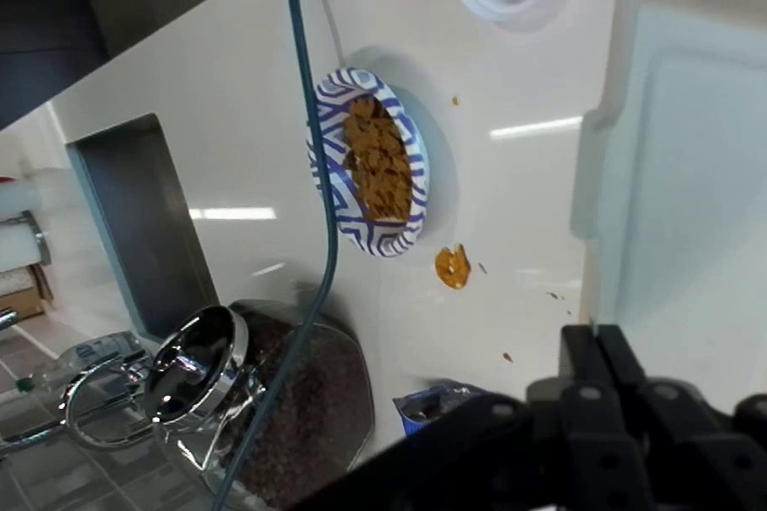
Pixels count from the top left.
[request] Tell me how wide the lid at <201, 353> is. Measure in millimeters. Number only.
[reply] 126
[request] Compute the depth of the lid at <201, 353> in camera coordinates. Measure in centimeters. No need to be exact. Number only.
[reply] 62
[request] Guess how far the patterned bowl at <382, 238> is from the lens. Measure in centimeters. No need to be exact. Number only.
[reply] 54
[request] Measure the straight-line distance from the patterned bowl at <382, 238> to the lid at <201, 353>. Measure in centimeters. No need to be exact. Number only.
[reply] 23
